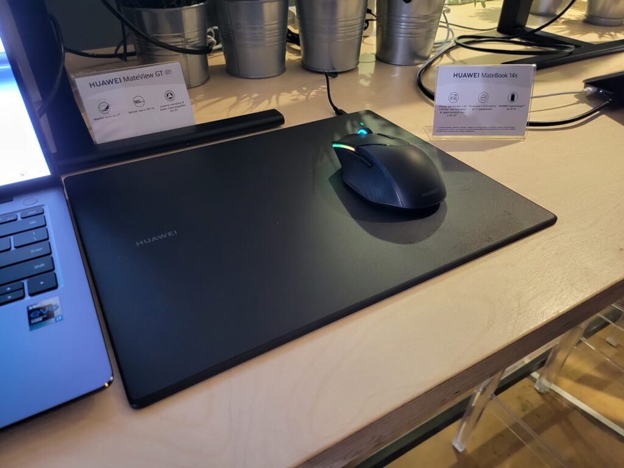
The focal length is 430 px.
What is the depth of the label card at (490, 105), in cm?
48.3
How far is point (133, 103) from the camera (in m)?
0.457
